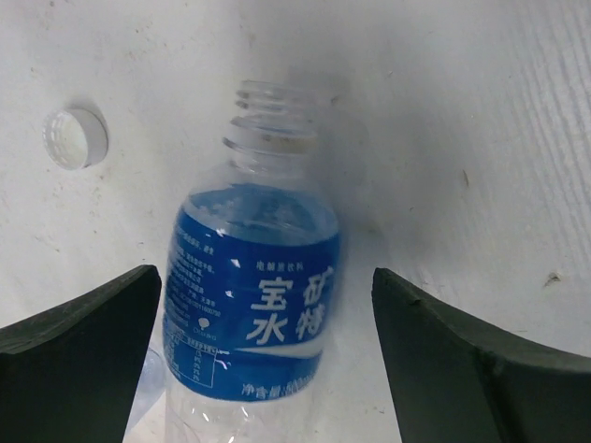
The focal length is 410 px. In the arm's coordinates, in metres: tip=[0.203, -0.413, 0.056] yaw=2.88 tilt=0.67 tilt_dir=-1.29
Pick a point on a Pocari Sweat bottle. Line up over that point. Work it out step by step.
Pocari Sweat bottle: at (254, 242)
Where the gripper would land: (264, 275)
Gap right in the image ≈ 0.005 m (measured in the arm's xy plane; from this camera angle, the point appears left of the landing spot)
Gap up in the image ≈ 0.020 m
Image right, in the arm's axes = (cos(yaw), sin(yaw)) = (cos(2.88), sin(2.88)) = (-0.966, 0.259)
Image up, in the arm's axes = (-sin(yaw), cos(yaw)) = (-0.259, -0.966)
Move = gap right * image right + gap up * image up = 0.005 * (-0.966, 0.259) + 0.020 * (-0.259, -0.966) = (-0.010, -0.018) m
Goal = tip + move = (0.203, -0.413) + (-0.010, -0.018) = (0.193, -0.431) m
Distance to move = sqrt((-0.010)^2 + (-0.018)^2) = 0.021 m
Lined up before the move (within 0.02 m)? 0.021 >= 0.02, so no
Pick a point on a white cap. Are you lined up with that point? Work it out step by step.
White cap: at (75, 135)
Where the gripper would land: (264, 275)
Gap right in the image ≈ -0.119 m
Gap up in the image ≈ 0.044 m
Image right, in the arm's axes = (cos(yaw), sin(yaw)) = (cos(2.88), sin(2.88)) = (-0.966, 0.259)
Image up, in the arm's axes = (-sin(yaw), cos(yaw)) = (-0.259, -0.966)
Move = gap right * image right + gap up * image up = -0.119 * (-0.966, 0.259) + 0.044 * (-0.259, -0.966) = (0.104, -0.073) m
Goal = tip + move = (0.203, -0.413) + (0.104, -0.073) = (0.307, -0.486) m
Distance to move = sqrt(0.104^2 + (-0.073)^2) = 0.127 m
Lined up (within 0.02 m)? 0.127 >= 0.02, so no
